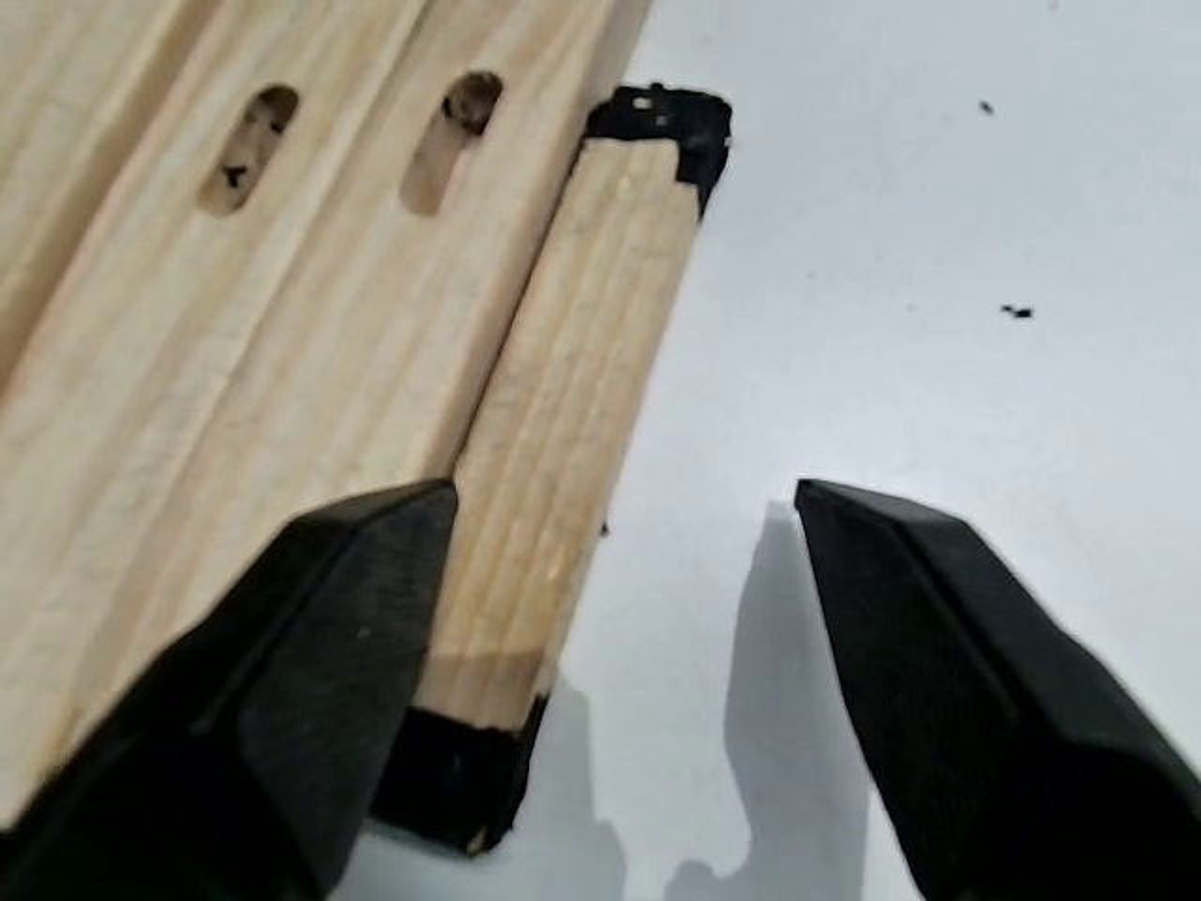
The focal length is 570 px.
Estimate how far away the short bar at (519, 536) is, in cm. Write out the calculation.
Actual span ≈ 15.6 cm
Opposite edges: (422, 840), (663, 86)
Span in pixels = √((663 - 422)² + (840 - 86)²) = 792 px
Distance from the camera = focal length · actual span / span in pixels = 570 · 15.6 / 792 = 11.2 cm
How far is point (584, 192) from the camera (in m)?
0.117
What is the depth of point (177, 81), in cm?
12.3
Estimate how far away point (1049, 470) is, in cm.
10.4
